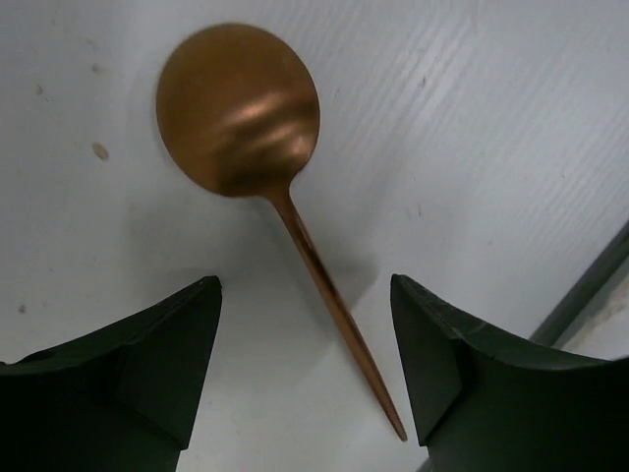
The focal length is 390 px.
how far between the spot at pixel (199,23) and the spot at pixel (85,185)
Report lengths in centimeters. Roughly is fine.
About 6 centimeters, straight-line.

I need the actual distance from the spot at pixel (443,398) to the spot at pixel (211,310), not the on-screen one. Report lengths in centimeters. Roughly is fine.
~9 centimeters

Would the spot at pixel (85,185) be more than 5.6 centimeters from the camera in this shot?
Yes

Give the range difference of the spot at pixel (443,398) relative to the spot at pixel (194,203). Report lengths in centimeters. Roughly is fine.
About -5 centimeters.

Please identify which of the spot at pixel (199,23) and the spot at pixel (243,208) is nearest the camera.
It's the spot at pixel (199,23).

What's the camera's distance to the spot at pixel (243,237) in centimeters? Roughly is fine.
It's about 14 centimeters away.

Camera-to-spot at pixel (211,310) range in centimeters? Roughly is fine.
Around 14 centimeters.

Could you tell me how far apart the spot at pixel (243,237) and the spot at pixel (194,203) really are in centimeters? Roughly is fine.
Close to 2 centimeters.

